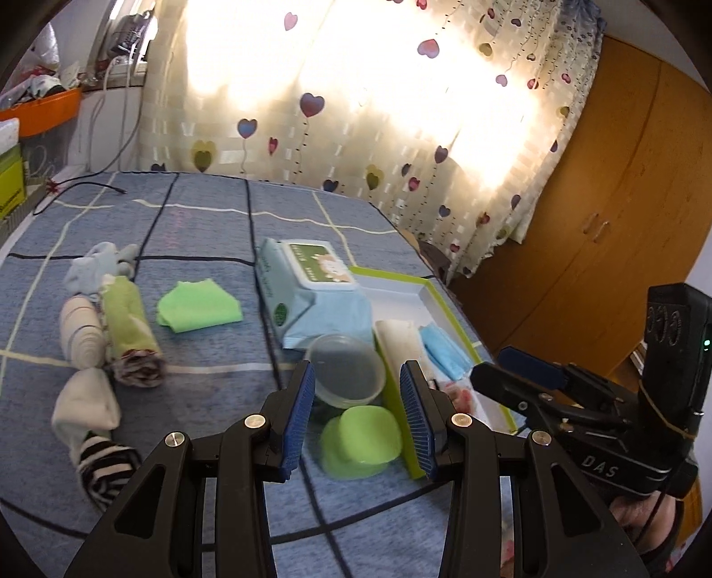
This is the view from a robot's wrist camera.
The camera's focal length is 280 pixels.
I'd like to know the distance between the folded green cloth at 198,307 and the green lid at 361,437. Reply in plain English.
approx 20.1 cm
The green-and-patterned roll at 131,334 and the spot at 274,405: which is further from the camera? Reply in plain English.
I think the green-and-patterned roll at 131,334.
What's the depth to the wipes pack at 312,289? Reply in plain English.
Close to 25.5 cm.
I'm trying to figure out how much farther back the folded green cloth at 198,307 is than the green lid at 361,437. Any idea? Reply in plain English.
By about 7.6 cm.
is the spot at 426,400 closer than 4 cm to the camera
No.
